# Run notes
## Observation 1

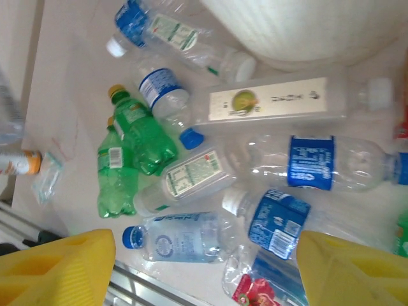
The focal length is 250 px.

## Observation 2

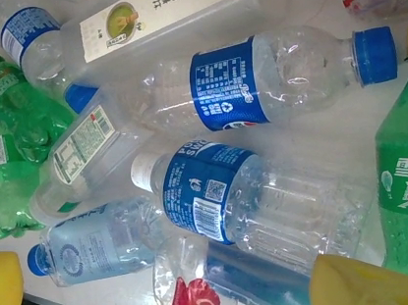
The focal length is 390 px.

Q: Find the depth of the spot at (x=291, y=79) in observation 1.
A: Roughly 255 mm.
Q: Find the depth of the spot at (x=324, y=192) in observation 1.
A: Roughly 280 mm.
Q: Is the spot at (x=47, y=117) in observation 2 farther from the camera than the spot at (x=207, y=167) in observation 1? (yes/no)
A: Yes.
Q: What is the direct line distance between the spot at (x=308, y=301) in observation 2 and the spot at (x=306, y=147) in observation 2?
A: Roughly 97 mm.
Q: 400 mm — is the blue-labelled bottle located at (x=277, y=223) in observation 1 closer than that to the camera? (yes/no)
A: Yes.
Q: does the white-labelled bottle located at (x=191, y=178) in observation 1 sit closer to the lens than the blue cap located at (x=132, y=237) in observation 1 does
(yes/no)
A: Yes.
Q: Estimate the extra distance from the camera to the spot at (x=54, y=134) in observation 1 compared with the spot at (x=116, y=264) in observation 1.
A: Roughly 110 mm.
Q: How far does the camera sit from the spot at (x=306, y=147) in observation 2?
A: Roughly 269 mm.
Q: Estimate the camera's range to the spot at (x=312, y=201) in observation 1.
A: Roughly 285 mm.
